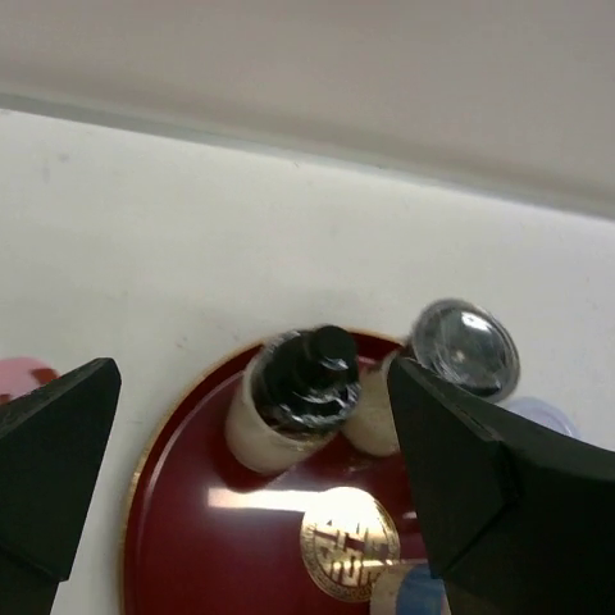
The gold emblem at (349, 538) from the tray at (223, 538), distance (inches)?
It comes to 3.4 inches.
